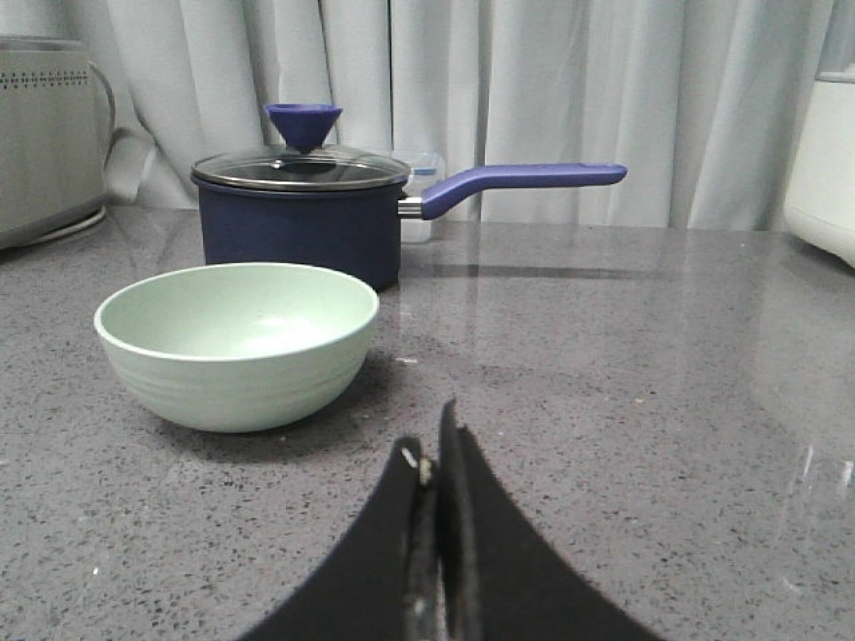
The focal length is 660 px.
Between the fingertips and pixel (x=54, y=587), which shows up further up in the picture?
the fingertips
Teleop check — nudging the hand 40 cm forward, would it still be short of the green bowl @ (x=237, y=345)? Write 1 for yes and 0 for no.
0
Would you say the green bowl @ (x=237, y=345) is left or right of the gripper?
left
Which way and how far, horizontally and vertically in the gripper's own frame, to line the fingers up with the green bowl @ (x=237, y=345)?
11.4 cm to the left and 8.7 cm down
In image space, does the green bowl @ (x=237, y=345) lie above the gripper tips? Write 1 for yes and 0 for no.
1
